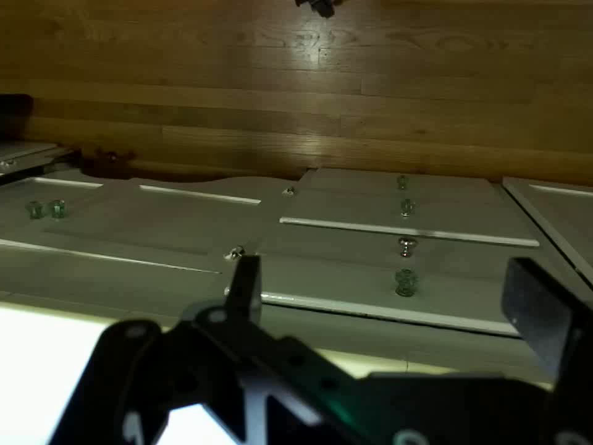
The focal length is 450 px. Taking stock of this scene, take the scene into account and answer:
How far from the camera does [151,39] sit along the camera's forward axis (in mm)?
1238

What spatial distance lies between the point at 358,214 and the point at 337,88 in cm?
47.3

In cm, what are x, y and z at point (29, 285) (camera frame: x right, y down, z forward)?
(-33.4, 7.9, 56.8)

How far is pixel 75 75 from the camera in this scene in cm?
132.1

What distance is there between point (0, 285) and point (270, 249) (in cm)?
35.1

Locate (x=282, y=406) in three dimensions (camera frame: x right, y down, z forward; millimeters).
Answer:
(-3, 36, 89)

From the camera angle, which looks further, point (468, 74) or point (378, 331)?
point (468, 74)

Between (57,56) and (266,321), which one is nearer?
(266,321)

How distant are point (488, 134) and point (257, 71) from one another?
62.3cm

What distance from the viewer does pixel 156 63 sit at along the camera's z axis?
125.9 cm

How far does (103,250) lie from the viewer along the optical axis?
0.675 meters

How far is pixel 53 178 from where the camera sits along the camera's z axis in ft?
3.420

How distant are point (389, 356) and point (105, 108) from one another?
1.199 metres

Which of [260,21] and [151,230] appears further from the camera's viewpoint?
[260,21]

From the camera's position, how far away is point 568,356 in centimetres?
9.6

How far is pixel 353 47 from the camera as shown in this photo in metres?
1.141

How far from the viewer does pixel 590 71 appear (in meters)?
1.066

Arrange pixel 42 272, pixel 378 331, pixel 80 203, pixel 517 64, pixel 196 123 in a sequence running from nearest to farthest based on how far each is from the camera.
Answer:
pixel 378 331 → pixel 42 272 → pixel 80 203 → pixel 517 64 → pixel 196 123

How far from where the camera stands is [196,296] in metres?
0.557

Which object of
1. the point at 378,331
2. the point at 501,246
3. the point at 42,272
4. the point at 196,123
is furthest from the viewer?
the point at 196,123

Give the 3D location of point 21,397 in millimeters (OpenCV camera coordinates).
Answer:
(-347, 222, 571)

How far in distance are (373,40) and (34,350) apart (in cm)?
98.2

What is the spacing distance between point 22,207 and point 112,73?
0.597 meters
